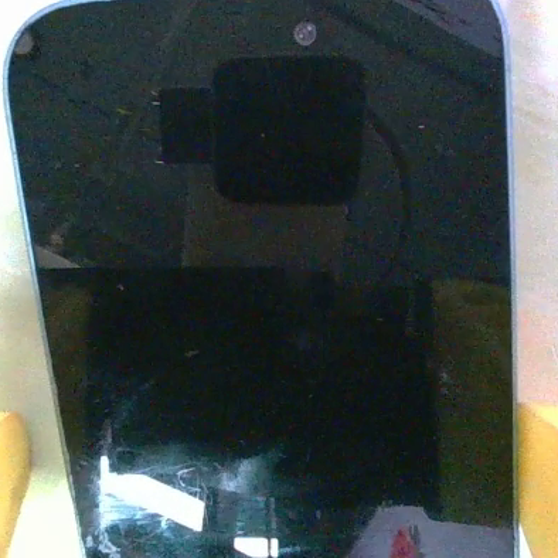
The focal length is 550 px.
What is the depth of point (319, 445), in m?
0.09
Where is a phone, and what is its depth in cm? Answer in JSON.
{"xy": [261, 303], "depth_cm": 9.1}
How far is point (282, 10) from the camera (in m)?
0.08
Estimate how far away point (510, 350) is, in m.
0.09
